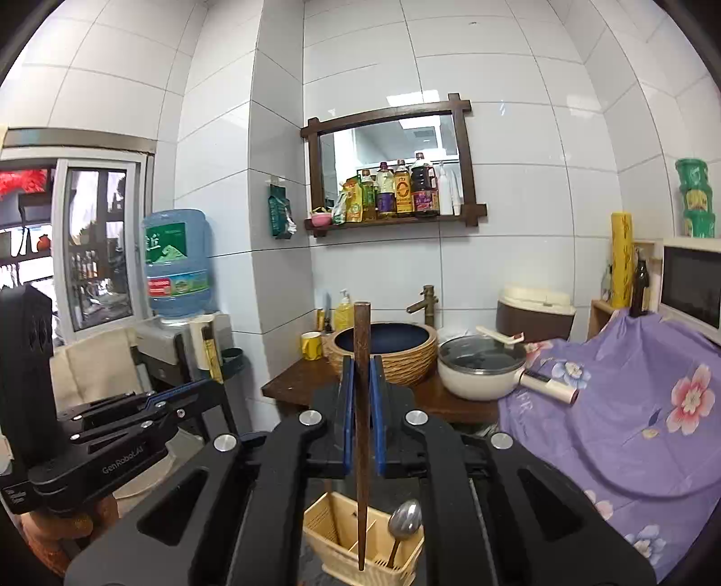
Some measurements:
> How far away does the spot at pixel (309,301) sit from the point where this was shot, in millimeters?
Approx. 1278 mm
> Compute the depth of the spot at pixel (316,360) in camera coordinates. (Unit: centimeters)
Approx. 116.1 cm
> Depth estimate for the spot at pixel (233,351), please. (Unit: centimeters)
Approx. 95.8 cm
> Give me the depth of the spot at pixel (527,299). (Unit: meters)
Approx. 0.816 m
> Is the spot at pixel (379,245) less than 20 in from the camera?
No
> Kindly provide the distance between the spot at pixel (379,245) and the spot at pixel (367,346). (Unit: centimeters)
Approx. 108.4 cm
